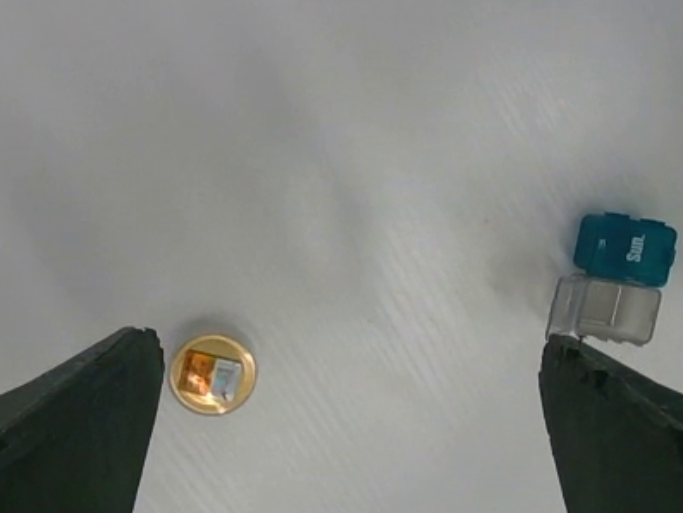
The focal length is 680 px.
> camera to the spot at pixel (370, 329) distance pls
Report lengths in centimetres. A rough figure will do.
32cm.
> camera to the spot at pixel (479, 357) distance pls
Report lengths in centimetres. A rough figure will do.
32cm.
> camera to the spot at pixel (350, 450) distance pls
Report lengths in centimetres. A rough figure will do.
32cm.
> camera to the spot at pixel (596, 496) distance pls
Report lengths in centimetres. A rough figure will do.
11cm.
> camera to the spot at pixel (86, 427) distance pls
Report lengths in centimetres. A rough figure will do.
11cm.
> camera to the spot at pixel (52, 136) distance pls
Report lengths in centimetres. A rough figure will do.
29cm.
